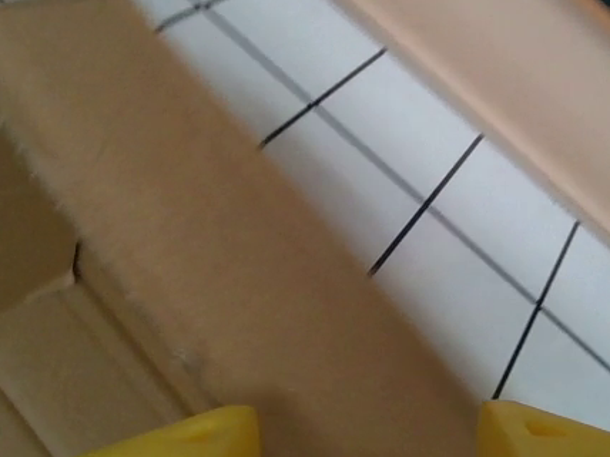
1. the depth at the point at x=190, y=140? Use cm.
12.6 cm
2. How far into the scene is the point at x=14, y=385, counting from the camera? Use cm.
23.3 cm
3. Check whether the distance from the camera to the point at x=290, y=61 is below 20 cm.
no
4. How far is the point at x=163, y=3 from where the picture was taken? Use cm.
36.9 cm
